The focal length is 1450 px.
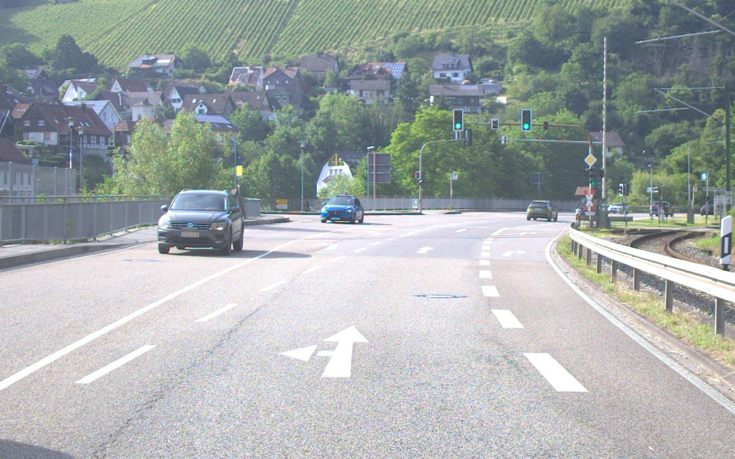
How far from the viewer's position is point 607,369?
44.2ft

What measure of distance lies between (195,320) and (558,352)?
17.4 ft

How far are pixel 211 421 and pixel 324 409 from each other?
3.24ft

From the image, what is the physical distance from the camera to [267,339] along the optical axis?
15.9 meters

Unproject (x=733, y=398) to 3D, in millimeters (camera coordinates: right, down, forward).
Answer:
(2963, 1360, 11699)

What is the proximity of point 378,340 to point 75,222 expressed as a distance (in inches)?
1023

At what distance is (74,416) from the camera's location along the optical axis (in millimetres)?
10160

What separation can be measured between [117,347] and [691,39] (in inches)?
1102

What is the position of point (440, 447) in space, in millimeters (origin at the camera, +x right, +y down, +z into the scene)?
(455, 1360, 9088)

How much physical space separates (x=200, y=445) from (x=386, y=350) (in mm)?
5834

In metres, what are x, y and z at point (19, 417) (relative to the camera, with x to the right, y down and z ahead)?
(-2.43, 1.30, 10.14)

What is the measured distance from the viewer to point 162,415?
1023 cm

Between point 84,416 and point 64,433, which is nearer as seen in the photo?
point 64,433

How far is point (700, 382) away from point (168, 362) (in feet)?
15.9

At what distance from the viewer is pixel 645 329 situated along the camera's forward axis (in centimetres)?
1829

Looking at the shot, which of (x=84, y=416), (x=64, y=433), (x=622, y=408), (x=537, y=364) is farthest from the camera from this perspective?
(x=537, y=364)

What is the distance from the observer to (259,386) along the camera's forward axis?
39.0 feet

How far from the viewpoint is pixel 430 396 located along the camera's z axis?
11518 millimetres

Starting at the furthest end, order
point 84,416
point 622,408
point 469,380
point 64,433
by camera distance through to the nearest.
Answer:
point 469,380 → point 622,408 → point 84,416 → point 64,433

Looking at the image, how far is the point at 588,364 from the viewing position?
13.9m

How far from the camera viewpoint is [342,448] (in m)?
9.04

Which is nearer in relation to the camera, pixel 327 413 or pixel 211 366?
pixel 327 413
